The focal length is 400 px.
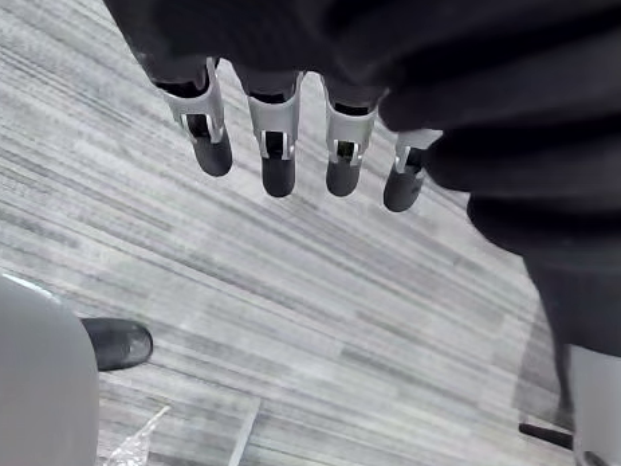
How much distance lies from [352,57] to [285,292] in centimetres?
60.7

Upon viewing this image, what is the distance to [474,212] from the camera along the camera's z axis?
8.2cm

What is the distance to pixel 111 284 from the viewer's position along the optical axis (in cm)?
58.5

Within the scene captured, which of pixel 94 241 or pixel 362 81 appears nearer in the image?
pixel 362 81

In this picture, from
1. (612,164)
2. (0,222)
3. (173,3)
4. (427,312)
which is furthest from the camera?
(427,312)

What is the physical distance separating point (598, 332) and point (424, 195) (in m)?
0.739

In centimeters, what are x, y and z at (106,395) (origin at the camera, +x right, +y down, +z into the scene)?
(-27.1, 21.9, 56.1)

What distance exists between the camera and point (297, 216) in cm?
69.4

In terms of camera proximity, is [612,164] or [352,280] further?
[352,280]

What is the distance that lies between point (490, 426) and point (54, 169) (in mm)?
855

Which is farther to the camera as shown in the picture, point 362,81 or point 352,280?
point 352,280

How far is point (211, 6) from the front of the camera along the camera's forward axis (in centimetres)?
7.5

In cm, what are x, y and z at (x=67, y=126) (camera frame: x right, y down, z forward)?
(-32.1, -13.9, 60.1)

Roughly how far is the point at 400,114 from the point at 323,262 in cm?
62.2

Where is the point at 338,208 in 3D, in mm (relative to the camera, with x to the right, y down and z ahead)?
(51, -42, 722)

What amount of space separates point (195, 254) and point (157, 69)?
54.0 centimetres

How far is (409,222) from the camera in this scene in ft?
2.518

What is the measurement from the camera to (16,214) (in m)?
0.563

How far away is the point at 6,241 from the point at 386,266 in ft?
1.805

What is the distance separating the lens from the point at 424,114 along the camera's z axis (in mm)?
72

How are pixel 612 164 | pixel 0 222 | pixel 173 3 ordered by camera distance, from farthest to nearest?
pixel 0 222 > pixel 173 3 > pixel 612 164

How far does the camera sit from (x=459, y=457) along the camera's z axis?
719mm

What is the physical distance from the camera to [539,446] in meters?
0.789
